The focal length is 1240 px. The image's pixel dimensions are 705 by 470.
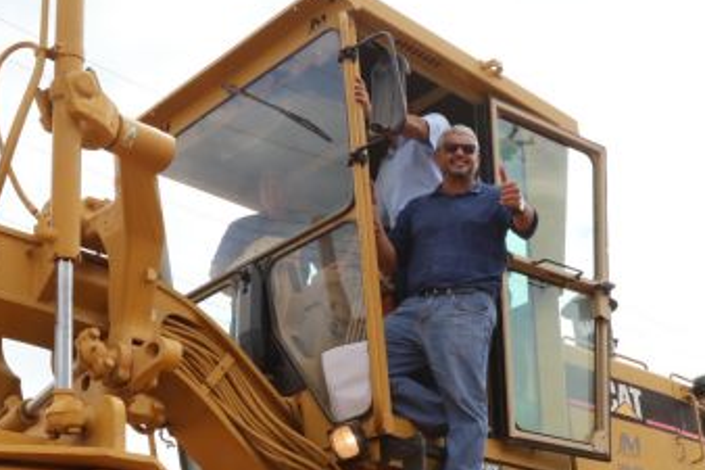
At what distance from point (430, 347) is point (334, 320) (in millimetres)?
554

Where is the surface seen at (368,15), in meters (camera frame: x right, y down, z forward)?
(0.07, -0.94, 5.41)

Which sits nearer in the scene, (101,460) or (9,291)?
(101,460)

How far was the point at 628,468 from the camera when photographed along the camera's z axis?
6652 millimetres

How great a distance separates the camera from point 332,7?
538 centimetres

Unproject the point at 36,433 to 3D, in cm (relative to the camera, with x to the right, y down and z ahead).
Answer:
(-112, 70, 438)

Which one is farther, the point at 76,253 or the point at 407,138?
the point at 407,138

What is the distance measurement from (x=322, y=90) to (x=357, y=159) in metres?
0.48

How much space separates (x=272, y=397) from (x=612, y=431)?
7.32 ft

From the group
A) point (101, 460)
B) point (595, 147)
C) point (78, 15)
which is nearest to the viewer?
point (101, 460)

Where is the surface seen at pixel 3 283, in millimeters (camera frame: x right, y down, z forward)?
(-1264, 176, 4510)

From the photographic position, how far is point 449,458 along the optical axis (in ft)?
15.6

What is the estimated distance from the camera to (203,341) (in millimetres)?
4927

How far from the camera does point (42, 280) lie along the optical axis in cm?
460

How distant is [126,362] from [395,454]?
44.6 inches

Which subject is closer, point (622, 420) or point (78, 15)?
point (78, 15)

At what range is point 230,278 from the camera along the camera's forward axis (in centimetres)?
577

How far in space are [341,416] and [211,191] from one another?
1520 mm

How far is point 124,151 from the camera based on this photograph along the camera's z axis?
447cm

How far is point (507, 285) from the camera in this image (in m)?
5.65

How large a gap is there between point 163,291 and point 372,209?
93 centimetres

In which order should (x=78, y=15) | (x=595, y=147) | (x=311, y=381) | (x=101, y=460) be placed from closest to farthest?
(x=101, y=460) → (x=78, y=15) → (x=311, y=381) → (x=595, y=147)

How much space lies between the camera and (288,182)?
18.8 feet
